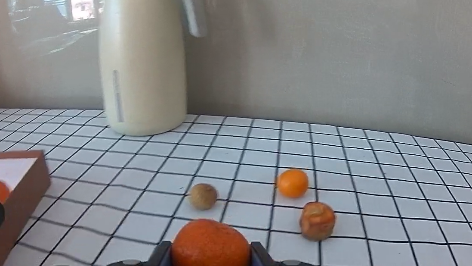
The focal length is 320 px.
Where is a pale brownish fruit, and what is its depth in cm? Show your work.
Location: (203, 196)
Endpoints: (187, 197), (218, 197)
Span in pixels = 218 − 187 = 31 px
True span ≈ 3.0 cm
Depth = focal length × true span / span in pixels = 320 × 3.0 / 31 = 31.0 cm
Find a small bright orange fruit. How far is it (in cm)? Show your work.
Location: (292, 183)
Endpoints: (276, 183), (309, 183)
Span in pixels = 309 − 276 = 33 px
True span ≈ 3.5 cm
Depth = focal length × true span / span in pixels = 320 × 3.5 / 33 = 33.9 cm
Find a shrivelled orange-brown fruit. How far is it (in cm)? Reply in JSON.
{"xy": [318, 221], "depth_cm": 26.9}
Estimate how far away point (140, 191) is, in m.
0.35
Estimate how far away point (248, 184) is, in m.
0.36
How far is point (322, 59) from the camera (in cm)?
48.5
